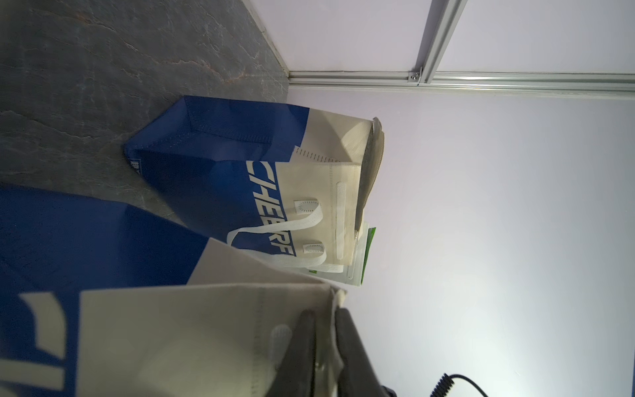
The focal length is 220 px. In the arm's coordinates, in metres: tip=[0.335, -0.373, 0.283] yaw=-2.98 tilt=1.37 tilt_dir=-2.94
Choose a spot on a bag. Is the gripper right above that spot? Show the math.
Bag: pixel (263, 172)
Spot straight below the gripper: (285, 315)
Gap right in the picture ≈ 0.129 m (measured parallel to the ground, though from here the point appears left of the landing spot)
Gap up in the picture ≈ 0.013 m
Picture right, in the arm's axes = (cos(yaw), sin(yaw)) = (cos(-2.98), sin(-2.98)) = (-0.987, -0.161)
Picture up, in the arm's axes = (-sin(yaw), cos(yaw)) = (0.161, -0.987)
Move = gap right × picture right + gap up × picture up = 0.129 × (-0.987, -0.161) + 0.013 × (0.161, -0.987) = (-0.125, -0.034) m
New position = tip + move = (0.335, -0.373) + (-0.125, -0.034) = (0.210, -0.407) m
Length of the move = √((-0.125)² + (-0.034)²) = 0.130 m
Lined up (within 0.02 m)? 0.130 ≥ 0.02, so no
